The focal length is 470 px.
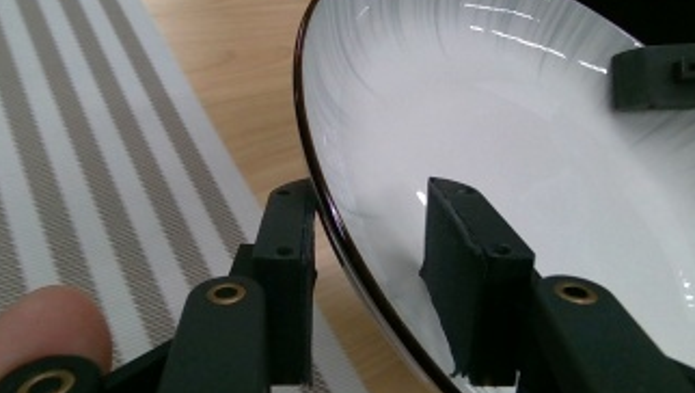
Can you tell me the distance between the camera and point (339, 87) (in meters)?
0.14

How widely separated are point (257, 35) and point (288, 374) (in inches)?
11.29

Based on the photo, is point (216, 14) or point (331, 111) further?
point (216, 14)

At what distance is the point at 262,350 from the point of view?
0.189 feet

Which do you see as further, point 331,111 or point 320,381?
point 320,381

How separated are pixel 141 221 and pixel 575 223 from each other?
18.1 cm

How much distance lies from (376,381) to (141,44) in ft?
0.76

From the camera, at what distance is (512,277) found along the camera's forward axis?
7.4 cm

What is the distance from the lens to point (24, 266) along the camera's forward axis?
7.13 inches

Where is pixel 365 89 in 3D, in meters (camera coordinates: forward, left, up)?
(0.158, -0.006, 0.036)

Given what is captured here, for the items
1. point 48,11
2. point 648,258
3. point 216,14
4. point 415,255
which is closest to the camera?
point 415,255

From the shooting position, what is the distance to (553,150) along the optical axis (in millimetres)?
187

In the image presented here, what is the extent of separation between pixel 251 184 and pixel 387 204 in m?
0.13

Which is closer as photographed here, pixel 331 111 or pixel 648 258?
pixel 331 111

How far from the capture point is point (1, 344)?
59 millimetres

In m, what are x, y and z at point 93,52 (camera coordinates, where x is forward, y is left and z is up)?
(0.261, 0.145, 0.082)

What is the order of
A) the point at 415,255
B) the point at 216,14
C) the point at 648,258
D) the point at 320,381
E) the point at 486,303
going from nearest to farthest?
the point at 486,303, the point at 415,255, the point at 648,258, the point at 320,381, the point at 216,14

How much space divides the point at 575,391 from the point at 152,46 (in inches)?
11.46

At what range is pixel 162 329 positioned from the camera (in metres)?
0.19

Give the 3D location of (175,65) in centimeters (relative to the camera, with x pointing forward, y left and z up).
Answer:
(27.7, 10.3, 7.9)

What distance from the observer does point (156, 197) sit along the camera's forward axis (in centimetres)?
22.0

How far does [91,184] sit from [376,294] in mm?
184

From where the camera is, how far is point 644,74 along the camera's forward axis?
0.599 ft
